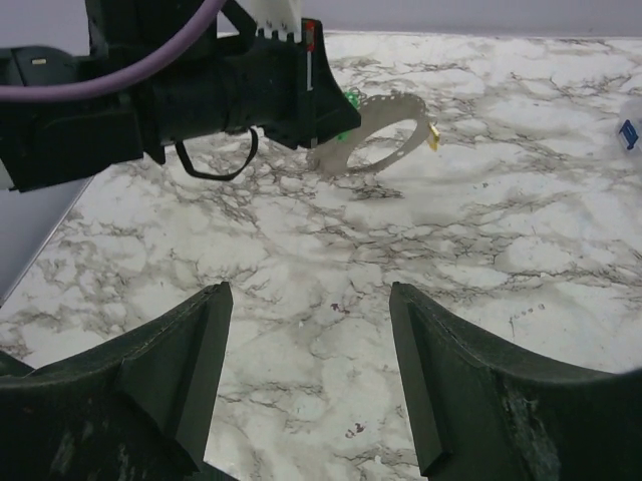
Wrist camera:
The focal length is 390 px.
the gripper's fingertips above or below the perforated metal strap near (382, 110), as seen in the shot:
below
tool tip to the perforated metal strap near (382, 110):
12 inches
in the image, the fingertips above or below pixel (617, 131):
below
